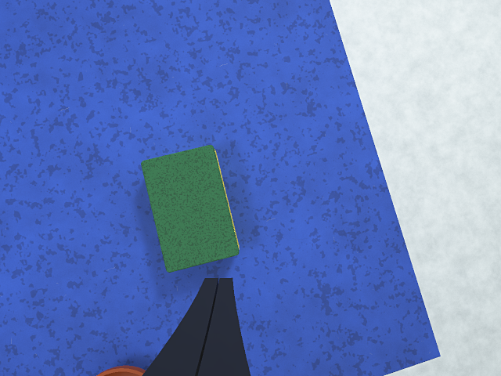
- Shift needed to aim at pixel x=105, y=3, excluding any forward motion?
- 13.4 centimeters to the left and 18.8 centimeters up
- In this image, how far are the gripper's fingertips from pixel x=87, y=275?
- 20.9 centimeters
- what correction lines the end effector up with pixel x=399, y=323? horizontal and vertical
- 17.0 centimeters to the right and 13.0 centimeters down
- What's the sideways correction so the jaws line up with the sponge?
- 3.9 centimeters to the left
